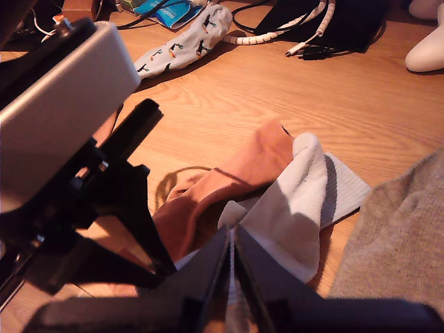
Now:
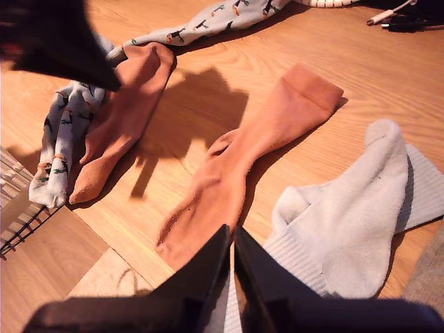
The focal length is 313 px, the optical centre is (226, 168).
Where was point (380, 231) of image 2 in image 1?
[308, 225]
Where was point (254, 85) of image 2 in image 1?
[196, 117]
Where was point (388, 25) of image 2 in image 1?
[302, 55]
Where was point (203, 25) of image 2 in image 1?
[144, 68]
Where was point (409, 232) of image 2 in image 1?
[336, 224]
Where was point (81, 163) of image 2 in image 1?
hidden
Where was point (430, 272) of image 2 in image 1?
[353, 254]
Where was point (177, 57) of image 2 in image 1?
[125, 99]
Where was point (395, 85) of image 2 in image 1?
[313, 104]
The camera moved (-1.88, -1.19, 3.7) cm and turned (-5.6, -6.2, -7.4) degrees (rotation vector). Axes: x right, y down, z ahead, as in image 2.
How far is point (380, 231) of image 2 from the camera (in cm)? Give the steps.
In image 1: (308, 225)
Lens distortion: small
Without the rotation = (308, 225) rotated by (5.6, 6.2, 7.4) degrees = (337, 208)
Disparity in x = 337 - 380 = -43 px
Pixels from centre = 337 - 226 = 111 px
Depth = (focal length * move right - pixels from centre * move ahead) / disparity = (313 * (-1.88) - 111 * 3.7) / (-43) = (-588.44 - 410.7) / (-43) = -999.14 / (-43) = 23.2 cm
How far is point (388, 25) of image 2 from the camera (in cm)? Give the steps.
In image 1: (302, 55)
Lens distortion: small
Without the rotation = (302, 55) rotated by (5.6, 6.2, 7.4) degrees = (360, 28)
Disparity in x = 360 - 388 = -28 px
Pixels from centre = 360 - 226 = 134 px
Depth = (focal length * move right - pixels from centre * move ahead) / disparity = (313 * (-1.88) - 134 * 3.7) / (-28) = (-588.44 - 495.8) / (-28) = -1084.24 / (-28) = 38.7 cm
